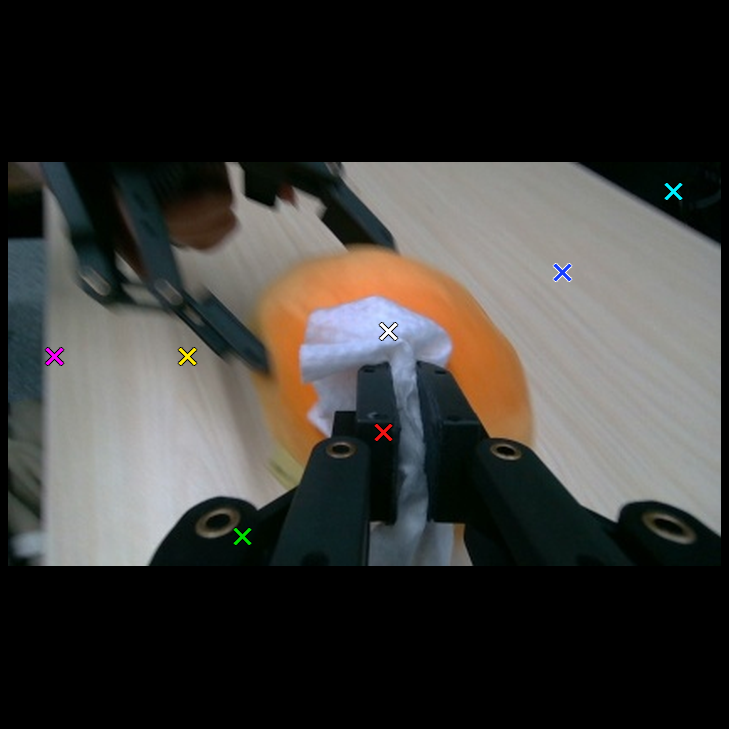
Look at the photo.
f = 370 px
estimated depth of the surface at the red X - 7.3 centimeters
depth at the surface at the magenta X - 23.4 centimeters
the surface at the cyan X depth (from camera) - 129.8 centimeters
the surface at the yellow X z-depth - 24.2 centimeters
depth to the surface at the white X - 10.5 centimeters
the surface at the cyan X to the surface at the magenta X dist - 178.9 centimeters
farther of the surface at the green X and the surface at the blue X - the surface at the blue X
